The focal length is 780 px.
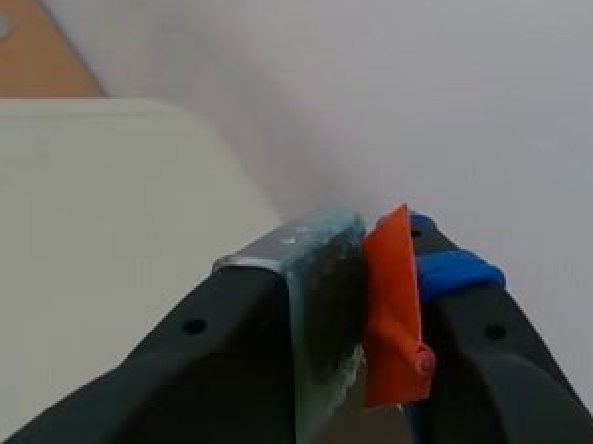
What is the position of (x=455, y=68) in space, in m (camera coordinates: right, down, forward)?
(0.136, -0.132, 0.651)

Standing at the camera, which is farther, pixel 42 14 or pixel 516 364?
pixel 42 14

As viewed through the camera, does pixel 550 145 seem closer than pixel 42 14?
Yes

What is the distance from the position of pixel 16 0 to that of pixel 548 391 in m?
1.040

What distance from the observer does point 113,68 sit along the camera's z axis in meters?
0.960

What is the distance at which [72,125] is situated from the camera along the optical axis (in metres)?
0.586

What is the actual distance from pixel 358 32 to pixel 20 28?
46.4cm

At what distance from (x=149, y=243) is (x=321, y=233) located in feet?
1.455

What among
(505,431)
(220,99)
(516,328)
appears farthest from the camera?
(220,99)

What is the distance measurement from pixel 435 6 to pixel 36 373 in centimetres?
42.4

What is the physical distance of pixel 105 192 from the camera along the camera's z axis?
1.836 feet

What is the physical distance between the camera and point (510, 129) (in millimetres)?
625

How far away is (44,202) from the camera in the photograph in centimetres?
52.8

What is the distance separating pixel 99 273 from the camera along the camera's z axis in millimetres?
514

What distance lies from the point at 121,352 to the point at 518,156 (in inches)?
13.54

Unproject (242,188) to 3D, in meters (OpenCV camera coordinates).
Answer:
(-0.041, -0.027, 0.636)

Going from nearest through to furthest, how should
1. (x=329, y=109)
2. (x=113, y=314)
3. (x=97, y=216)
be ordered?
(x=113, y=314), (x=97, y=216), (x=329, y=109)

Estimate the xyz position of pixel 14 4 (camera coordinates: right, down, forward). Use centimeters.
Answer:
(-33.3, -26.2, 100.5)

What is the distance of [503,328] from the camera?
0.092m

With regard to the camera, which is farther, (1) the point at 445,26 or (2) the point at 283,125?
(2) the point at 283,125

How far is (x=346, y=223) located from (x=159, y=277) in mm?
424

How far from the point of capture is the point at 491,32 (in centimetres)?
62.2

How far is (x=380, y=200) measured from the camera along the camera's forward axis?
731 mm
